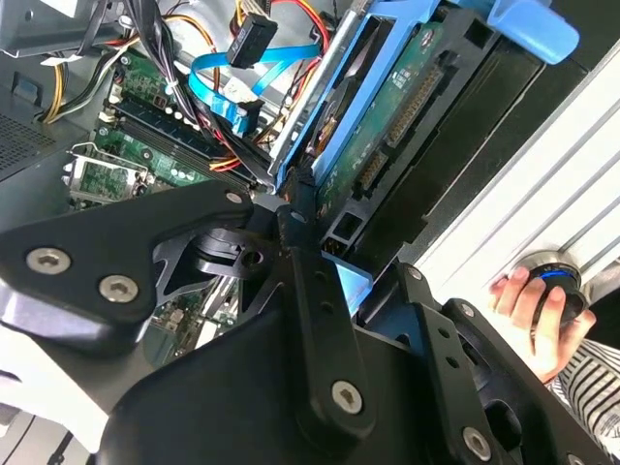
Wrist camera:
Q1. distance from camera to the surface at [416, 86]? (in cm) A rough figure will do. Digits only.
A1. 10

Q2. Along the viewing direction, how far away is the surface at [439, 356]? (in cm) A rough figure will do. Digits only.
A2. 8

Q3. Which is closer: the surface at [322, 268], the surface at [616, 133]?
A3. surface at [322, 268]

